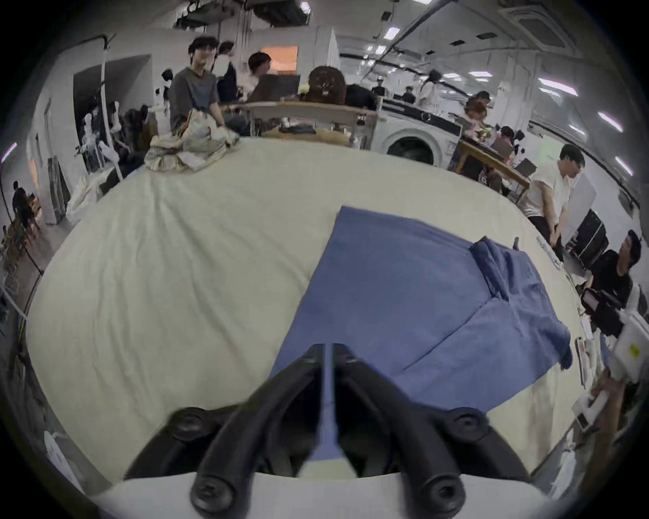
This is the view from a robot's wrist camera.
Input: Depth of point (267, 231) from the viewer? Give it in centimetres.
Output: 29.8 cm
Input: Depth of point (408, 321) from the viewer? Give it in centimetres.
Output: 22.1 cm
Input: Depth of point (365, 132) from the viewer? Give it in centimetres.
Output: 112.3 cm
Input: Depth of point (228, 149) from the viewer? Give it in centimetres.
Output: 55.0 cm
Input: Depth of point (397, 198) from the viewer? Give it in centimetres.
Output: 44.2 cm
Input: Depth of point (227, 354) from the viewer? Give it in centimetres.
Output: 17.1 cm
